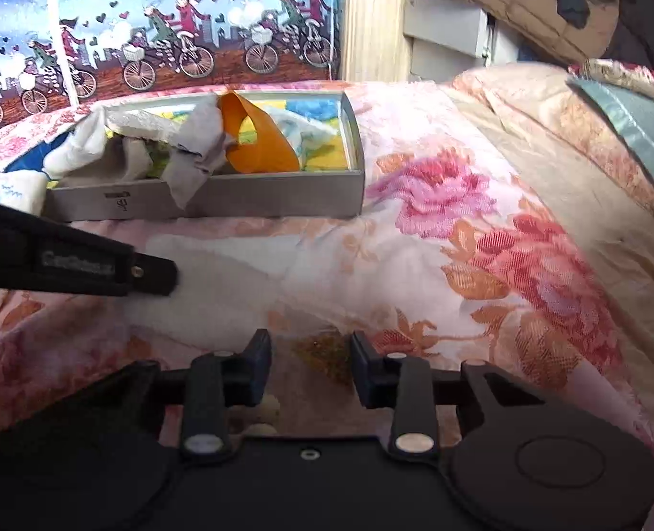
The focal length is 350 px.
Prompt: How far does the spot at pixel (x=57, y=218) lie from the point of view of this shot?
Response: Roughly 9.4 inches

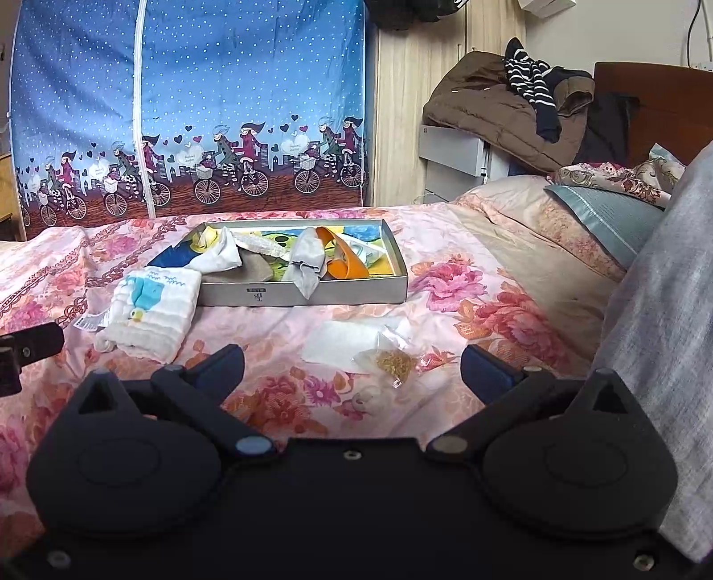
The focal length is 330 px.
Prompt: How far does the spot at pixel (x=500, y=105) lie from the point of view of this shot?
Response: Roughly 30.9 inches

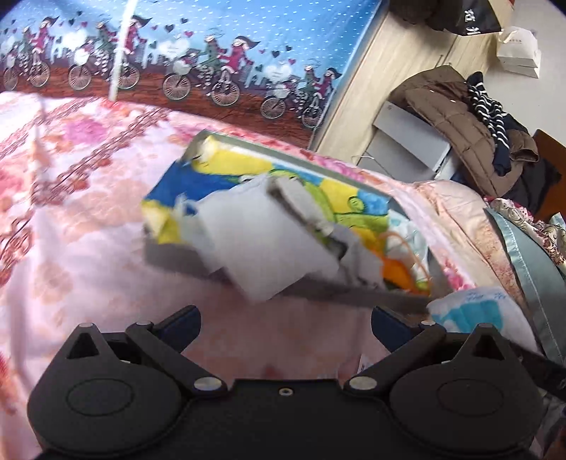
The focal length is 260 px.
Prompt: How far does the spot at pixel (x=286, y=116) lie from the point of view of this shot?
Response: Roughly 37.1 inches

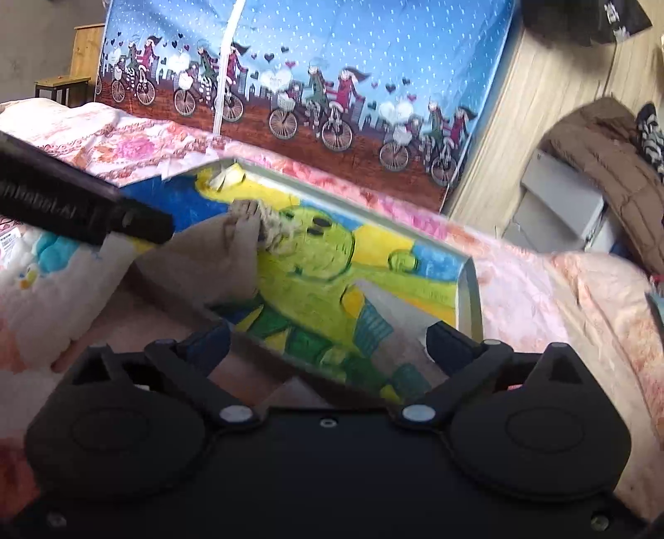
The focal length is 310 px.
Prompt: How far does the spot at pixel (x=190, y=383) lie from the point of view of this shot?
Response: Roughly 2.6 inches

